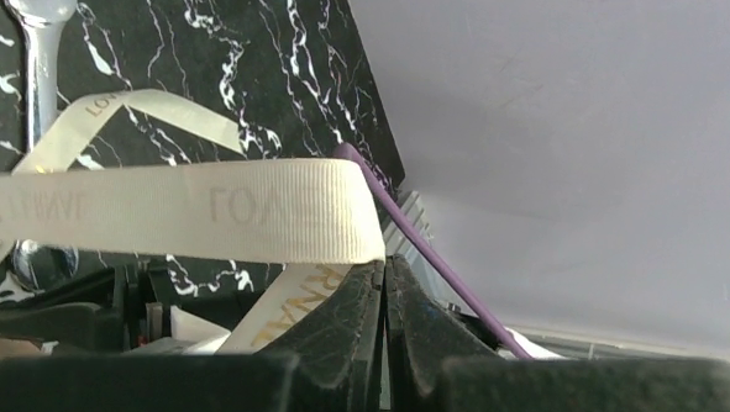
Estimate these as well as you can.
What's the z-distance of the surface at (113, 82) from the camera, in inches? about 16.5 in
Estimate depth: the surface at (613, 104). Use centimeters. about 59.2 cm
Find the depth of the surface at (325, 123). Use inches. about 25.4 in
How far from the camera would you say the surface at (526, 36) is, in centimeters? about 59.4 cm
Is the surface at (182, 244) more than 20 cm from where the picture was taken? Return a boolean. false
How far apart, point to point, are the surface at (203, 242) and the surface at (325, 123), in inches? about 20.0 in
